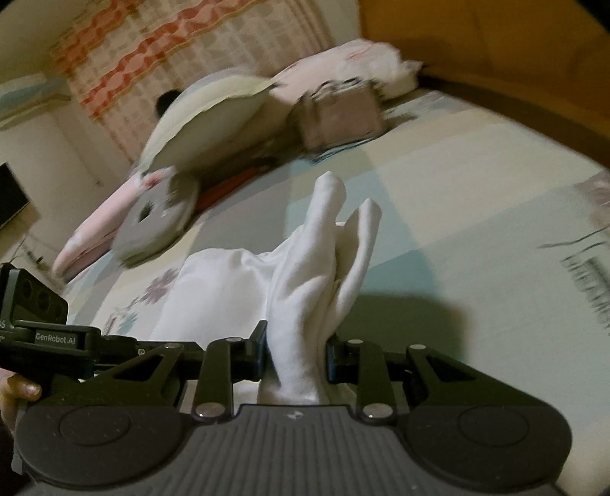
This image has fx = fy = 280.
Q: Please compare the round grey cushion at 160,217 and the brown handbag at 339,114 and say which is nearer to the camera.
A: the brown handbag
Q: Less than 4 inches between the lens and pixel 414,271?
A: nope
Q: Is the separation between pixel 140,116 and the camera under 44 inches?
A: nope
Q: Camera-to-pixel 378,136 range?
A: 22.3 inches
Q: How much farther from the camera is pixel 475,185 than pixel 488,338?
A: 5.1 inches
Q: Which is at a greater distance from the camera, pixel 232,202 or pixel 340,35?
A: pixel 340,35
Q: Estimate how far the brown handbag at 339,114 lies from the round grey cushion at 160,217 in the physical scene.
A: 20.1 inches
